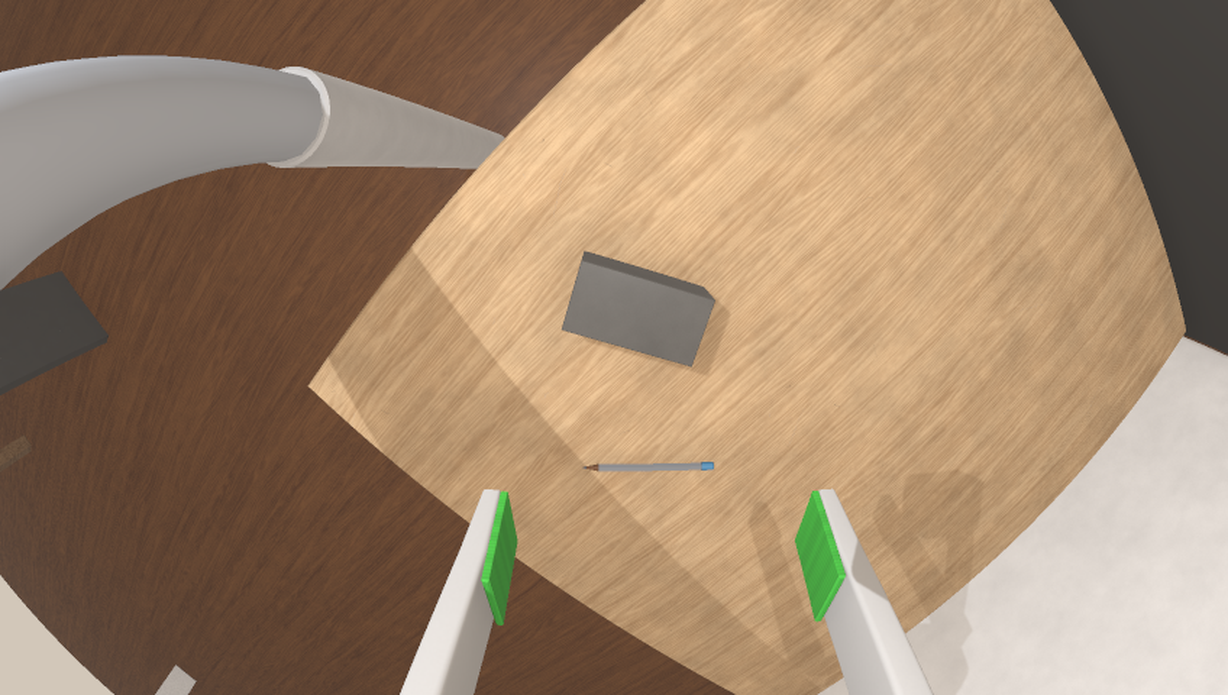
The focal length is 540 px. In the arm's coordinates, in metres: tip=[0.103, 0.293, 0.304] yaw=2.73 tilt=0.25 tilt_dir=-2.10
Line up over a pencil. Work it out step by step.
Pencil: pixel (652, 466)
Where the gripper would land: (624, 289)
Gap right in the picture ≈ 0.028 m
Gap up in the picture ≈ -0.174 m
Picture right, in the arm's axes = (cos(yaw), sin(yaw)) = (cos(2.73), sin(2.73)) = (-0.916, 0.400)
Picture up, in the arm's axes = (-sin(yaw), cos(yaw)) = (-0.400, -0.916)
Move = gap right * picture right + gap up * picture up = 0.028 * (-0.916, 0.400) + (-0.174) * (-0.400, -0.916) = (0.044, 0.171) m
Target = tip + move = (0.103, 0.293) + (0.044, 0.171) = (0.147, 0.464) m
Distance to move = sqrt(0.044^2 + 0.171^2) = 0.177 m
Lined up already (within 0.02 m)? 0.177 >= 0.02, so no
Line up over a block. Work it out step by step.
Block: pixel (637, 309)
Where the gripper would land: (624, 289)
Gap right in the picture ≈ 0.010 m
Gap up in the picture ≈ -0.014 m
Picture right, in the arm's axes = (cos(yaw), sin(yaw)) = (cos(2.73), sin(2.73)) = (-0.916, 0.400)
Picture up, in the arm's axes = (-sin(yaw), cos(yaw)) = (-0.400, -0.916)
Move = gap right * picture right + gap up * picture up = 0.010 * (-0.916, 0.400) + (-0.014) * (-0.400, -0.916) = (-0.004, 0.017) m
Target = tip + move = (0.103, 0.293) + (-0.004, 0.017) = (0.099, 0.310) m
Distance to move = sqrt((-0.004)^2 + 0.017^2) = 0.017 m
Lined up already (within 0.02 m)? 0.017 < 0.02, so yes
